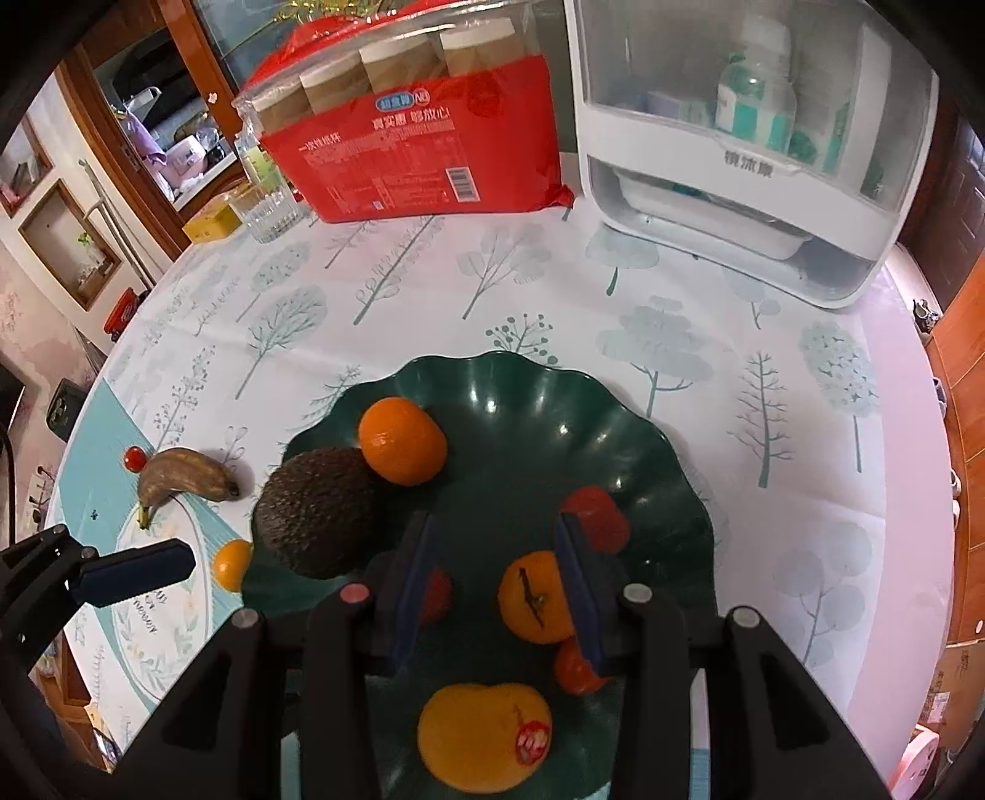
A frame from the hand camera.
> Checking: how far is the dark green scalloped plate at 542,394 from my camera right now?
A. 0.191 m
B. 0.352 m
A
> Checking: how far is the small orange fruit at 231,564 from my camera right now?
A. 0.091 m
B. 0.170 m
B
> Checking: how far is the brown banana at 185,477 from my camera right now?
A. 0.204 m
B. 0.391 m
A
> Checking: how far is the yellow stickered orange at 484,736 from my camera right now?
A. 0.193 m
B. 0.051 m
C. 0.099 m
C
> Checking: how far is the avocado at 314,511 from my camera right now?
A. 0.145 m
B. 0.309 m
A
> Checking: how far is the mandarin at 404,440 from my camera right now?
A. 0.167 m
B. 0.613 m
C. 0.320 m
A
